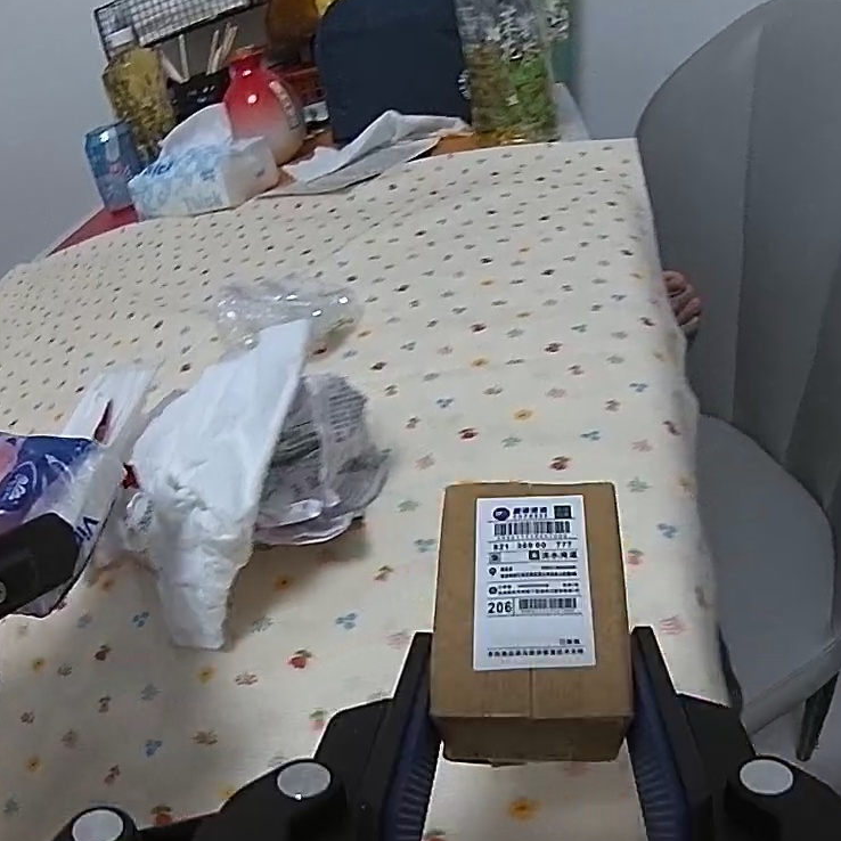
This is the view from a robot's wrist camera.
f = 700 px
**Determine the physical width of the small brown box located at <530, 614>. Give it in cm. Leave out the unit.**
3.1

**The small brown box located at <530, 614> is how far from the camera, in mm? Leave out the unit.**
111

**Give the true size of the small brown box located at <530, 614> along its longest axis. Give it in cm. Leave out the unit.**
4.9

